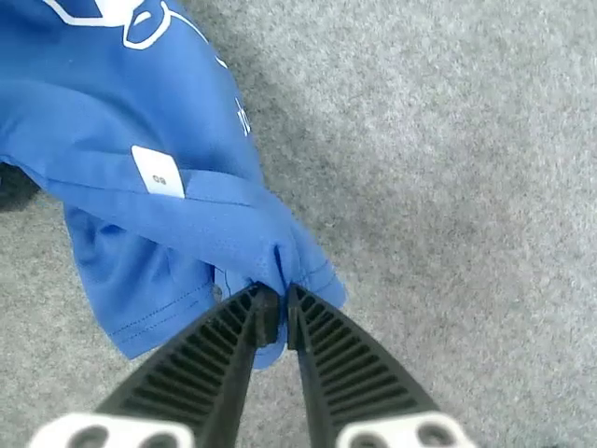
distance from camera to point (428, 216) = 295mm.
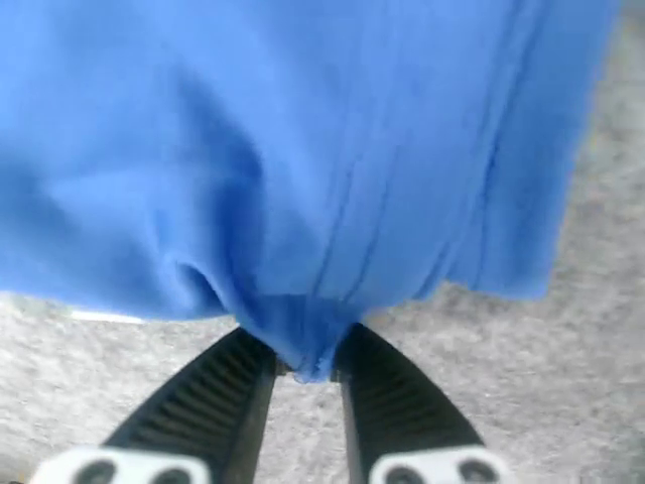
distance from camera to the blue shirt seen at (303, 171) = 88mm.
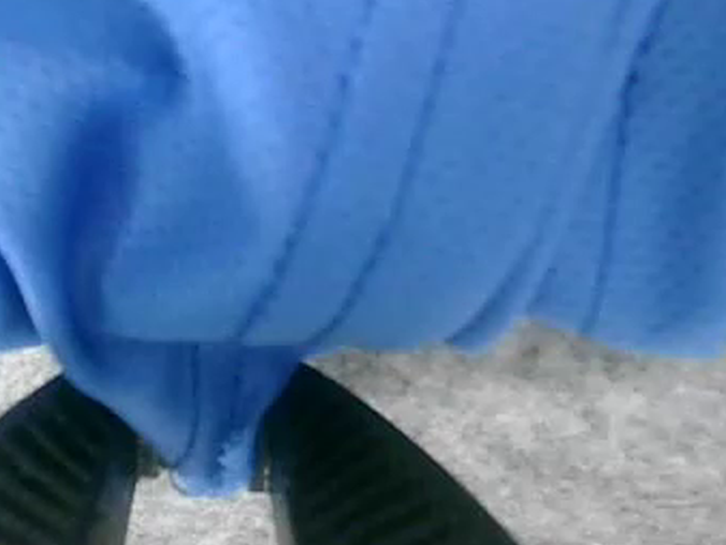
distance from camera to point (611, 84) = 85mm.
